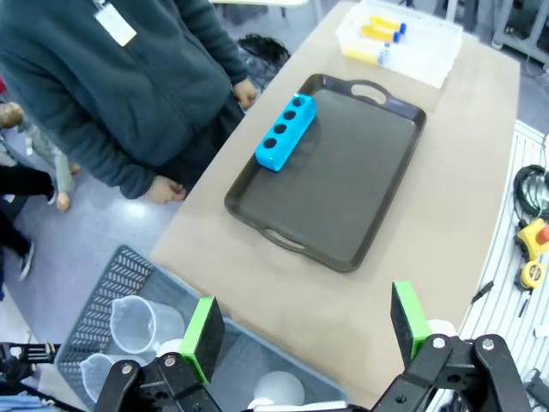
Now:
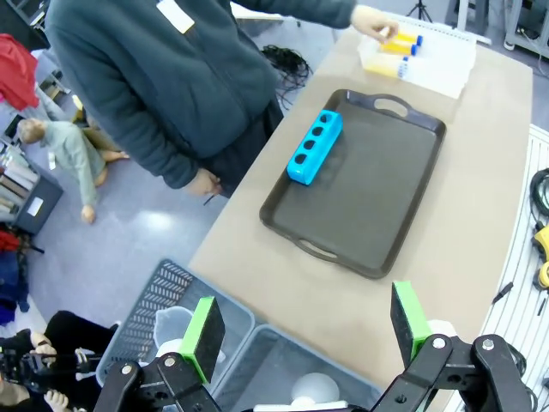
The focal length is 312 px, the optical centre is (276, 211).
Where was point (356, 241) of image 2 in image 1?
[325, 232]
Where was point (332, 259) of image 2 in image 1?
[299, 250]
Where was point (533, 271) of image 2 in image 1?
[515, 271]
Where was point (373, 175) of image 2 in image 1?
[346, 163]
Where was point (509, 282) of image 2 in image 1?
[489, 281]
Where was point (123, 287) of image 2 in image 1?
[95, 277]
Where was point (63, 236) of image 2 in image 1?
[38, 223]
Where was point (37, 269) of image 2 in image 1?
[12, 258]
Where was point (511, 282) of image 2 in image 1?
[492, 281]
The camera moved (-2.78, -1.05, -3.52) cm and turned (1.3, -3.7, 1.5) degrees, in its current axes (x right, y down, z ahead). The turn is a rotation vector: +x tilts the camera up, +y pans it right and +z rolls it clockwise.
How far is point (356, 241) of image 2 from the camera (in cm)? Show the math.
In image 1: (325, 232)
Lens distortion: small
Corrected for the turn = (325, 232) rotated by (-1.3, 3.7, -1.5) degrees = (347, 238)
Shift in x = 347 - 356 = -9 px, too small to triangulate
Depth by eye ≈ 59.1 cm
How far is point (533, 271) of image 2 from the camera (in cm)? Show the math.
In image 1: (515, 271)
Lens distortion: too large to triangulate
Depth by eye ≈ 57.4 cm
